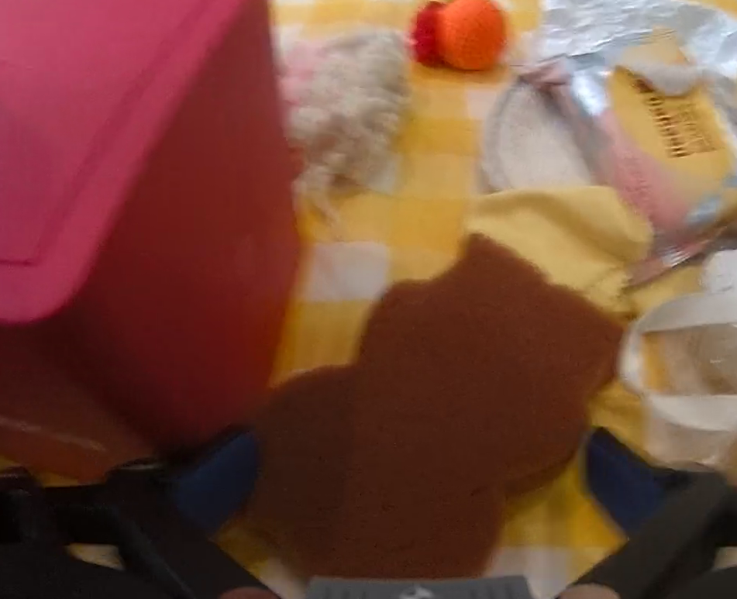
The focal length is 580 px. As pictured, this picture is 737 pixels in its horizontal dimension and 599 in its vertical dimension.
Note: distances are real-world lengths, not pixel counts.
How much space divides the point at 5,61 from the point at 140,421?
9.6cm

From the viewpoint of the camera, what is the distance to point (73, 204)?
8.6 cm

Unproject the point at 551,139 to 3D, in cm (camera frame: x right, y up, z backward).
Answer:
(8.0, 7.0, -24.0)

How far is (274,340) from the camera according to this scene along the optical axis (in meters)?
0.19

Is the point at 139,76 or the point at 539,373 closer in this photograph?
the point at 139,76

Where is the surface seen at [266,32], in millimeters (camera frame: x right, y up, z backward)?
(-28, 71, -144)

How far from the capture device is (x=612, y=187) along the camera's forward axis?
207 mm

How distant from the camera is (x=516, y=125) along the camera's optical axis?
24.4cm

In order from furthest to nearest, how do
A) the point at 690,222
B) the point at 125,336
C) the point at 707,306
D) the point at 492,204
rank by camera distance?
the point at 492,204 > the point at 690,222 > the point at 707,306 > the point at 125,336

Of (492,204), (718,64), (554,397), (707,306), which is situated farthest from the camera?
(718,64)

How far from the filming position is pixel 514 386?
0.12 metres

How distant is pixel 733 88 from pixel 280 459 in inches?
11.09

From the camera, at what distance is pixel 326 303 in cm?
21.4

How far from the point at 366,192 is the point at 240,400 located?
0.377 ft

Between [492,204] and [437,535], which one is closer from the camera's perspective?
[437,535]

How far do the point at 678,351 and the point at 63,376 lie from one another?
18.7 cm

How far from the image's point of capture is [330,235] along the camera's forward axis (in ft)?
0.76

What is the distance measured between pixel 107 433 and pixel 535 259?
152mm

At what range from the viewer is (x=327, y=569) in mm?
108

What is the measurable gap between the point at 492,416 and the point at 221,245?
0.244 ft

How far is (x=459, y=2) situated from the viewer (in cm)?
27.4

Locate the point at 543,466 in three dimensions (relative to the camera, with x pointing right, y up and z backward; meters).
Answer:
(0.037, -0.036, -0.117)

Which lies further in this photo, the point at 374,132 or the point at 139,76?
the point at 374,132
